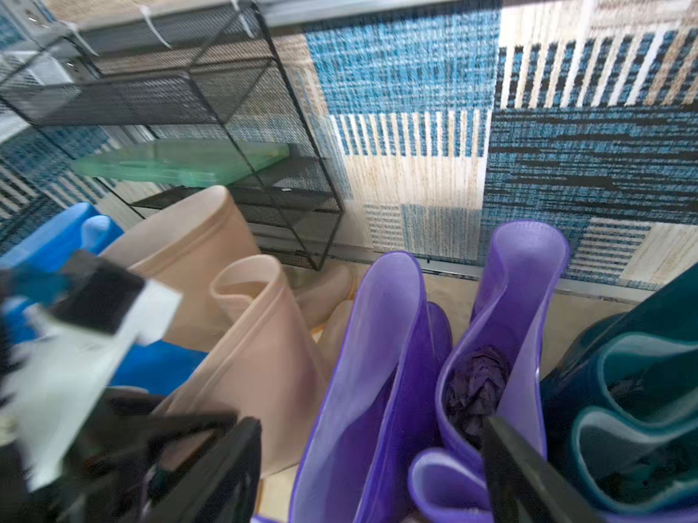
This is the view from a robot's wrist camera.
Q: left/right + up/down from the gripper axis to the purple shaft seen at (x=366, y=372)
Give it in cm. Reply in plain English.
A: The in-plane displacement from the gripper axis to the purple shaft seen at (x=366, y=372) amounts to 0.6 cm to the left and 6.7 cm down.
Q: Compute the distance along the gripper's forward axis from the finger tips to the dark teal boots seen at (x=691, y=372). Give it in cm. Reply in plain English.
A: Roughly 6.0 cm.
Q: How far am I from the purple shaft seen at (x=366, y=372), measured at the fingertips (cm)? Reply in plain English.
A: 11.5 cm, roughly.
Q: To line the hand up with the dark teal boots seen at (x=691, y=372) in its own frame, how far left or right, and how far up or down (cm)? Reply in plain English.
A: The gripper should go 17.0 cm to the right and 3.2 cm down.
